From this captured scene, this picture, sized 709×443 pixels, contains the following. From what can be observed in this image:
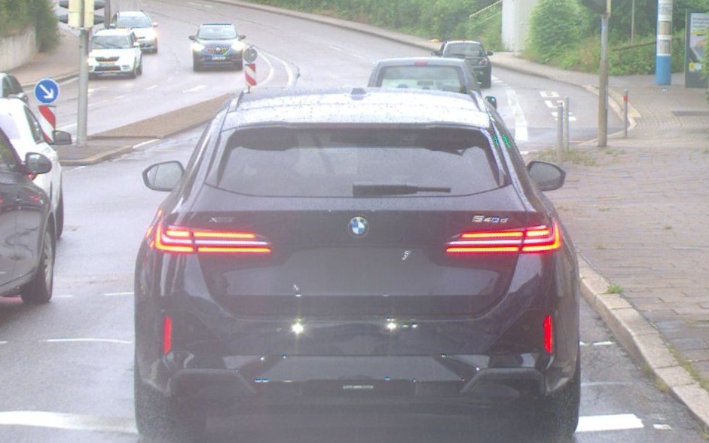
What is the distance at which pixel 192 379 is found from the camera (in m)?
9.74

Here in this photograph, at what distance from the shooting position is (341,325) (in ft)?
31.9

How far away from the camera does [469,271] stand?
977cm

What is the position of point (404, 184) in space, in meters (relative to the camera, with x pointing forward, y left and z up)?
(9.77, -0.19, 0.14)

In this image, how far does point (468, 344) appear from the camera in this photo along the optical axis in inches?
384

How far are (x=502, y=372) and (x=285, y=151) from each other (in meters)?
1.17

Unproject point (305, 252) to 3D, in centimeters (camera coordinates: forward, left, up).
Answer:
(976, 18, -12)

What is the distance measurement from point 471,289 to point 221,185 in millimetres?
1025

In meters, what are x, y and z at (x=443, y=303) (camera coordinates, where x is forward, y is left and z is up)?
(9.72, -0.34, -0.31)

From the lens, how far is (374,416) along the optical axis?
31.8 feet

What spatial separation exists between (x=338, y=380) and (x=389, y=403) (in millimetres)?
330

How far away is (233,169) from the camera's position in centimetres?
981

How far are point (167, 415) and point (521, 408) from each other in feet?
4.35

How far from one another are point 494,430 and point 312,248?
1.00 metres

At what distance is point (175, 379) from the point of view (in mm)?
9822

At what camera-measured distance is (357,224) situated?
32.0 ft

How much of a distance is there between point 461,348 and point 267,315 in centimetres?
75

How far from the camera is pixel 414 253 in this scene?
9.72 metres
